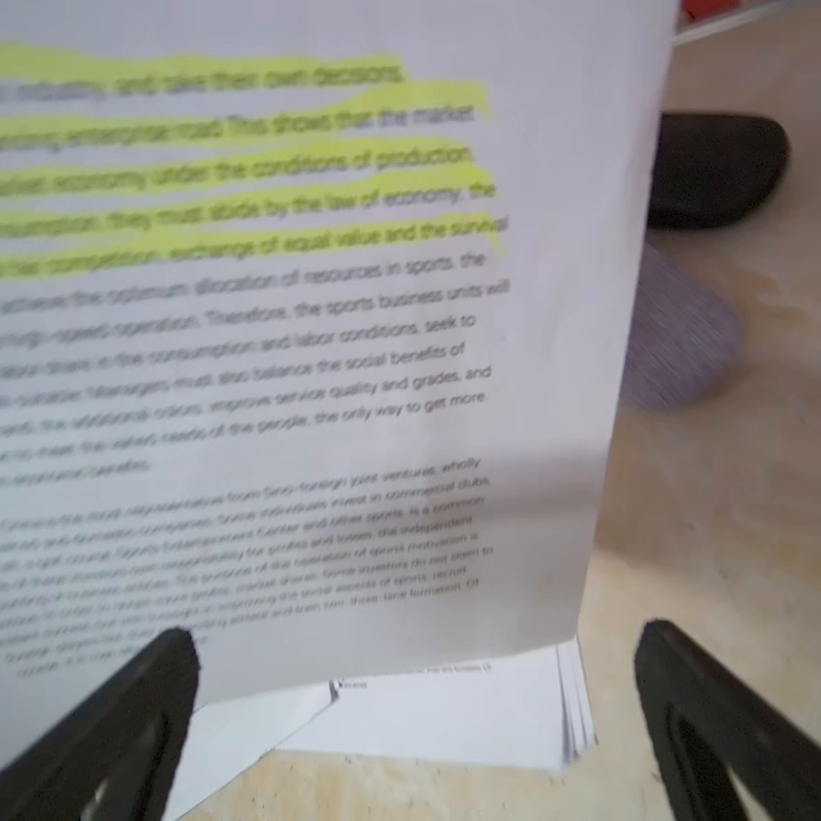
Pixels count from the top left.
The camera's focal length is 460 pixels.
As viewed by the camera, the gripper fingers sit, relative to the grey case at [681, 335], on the left.
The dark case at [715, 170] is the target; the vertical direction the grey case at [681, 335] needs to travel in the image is up.
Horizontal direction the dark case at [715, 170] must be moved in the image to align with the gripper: left.
